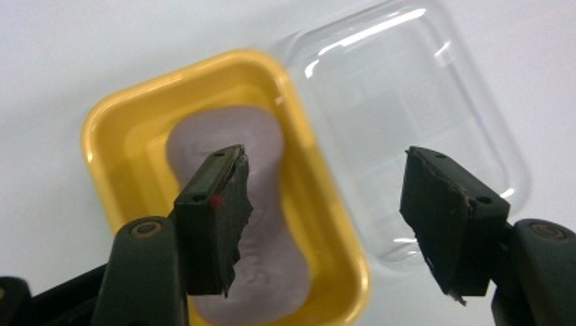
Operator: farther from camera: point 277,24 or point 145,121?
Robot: point 277,24
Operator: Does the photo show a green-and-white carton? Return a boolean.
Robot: False
